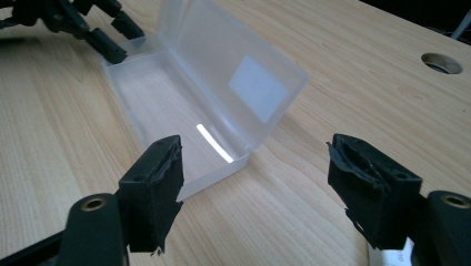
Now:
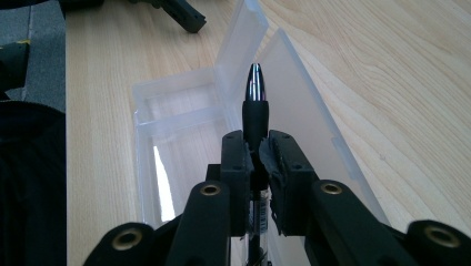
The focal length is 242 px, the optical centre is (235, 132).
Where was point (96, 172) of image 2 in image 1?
out of view
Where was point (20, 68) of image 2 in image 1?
out of view
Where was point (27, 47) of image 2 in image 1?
out of view
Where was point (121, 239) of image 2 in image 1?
on the gripper
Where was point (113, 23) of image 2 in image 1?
out of view
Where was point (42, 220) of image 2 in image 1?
out of view
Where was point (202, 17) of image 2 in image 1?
moved
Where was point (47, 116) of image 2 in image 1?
out of view
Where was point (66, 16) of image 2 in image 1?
out of view
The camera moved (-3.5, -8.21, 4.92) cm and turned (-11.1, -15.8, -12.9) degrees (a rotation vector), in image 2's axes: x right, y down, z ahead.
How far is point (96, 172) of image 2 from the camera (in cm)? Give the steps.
In image 1: out of view, so can't triangulate
Depth by eye ~ 18.7 cm
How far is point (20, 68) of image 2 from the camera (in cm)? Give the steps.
In image 1: out of view, so can't triangulate
Depth by eye ~ 110.1 cm
